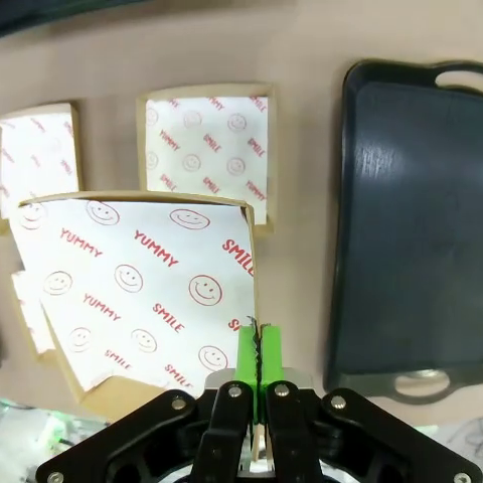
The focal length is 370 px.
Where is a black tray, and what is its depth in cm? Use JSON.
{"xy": [451, 171], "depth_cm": 34.9}
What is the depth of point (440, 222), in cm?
36.9
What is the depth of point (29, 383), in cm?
49.3
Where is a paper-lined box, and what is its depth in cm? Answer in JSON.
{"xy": [205, 136], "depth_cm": 34.9}
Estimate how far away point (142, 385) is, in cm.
18.6
